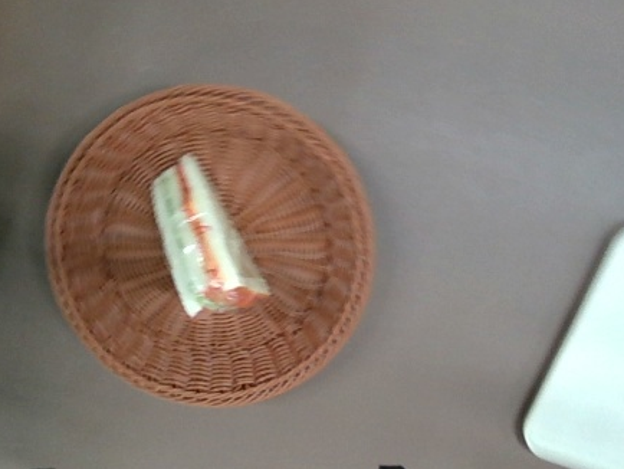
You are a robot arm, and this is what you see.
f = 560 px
(1) Range to point (439, 137)? Give it in cm.
Solution: 53.8
(2) Range to point (325, 353)? Give it in cm.
Solution: 51.5
(3) Range to the basket at (306, 318)? Give it in cm.
Solution: 54.3
(4) Range to the sandwich at (204, 238)? Give it in cm.
Solution: 44.6
(5) Range to point (404, 151)? Give it in cm.
Solution: 53.9
(6) Range to point (565, 58)? Give it in cm.
Solution: 52.9
